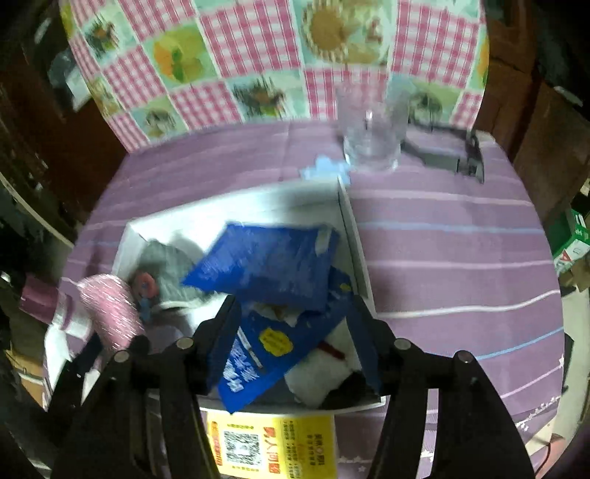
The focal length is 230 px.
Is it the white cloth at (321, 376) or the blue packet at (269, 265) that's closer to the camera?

The white cloth.

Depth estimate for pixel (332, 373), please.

11.9 cm.

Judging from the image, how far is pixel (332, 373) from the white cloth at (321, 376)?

0.7 cm.

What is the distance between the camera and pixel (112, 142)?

42.9 cm.

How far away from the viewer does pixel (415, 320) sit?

16.0 cm.

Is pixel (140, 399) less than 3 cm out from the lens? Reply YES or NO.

NO.

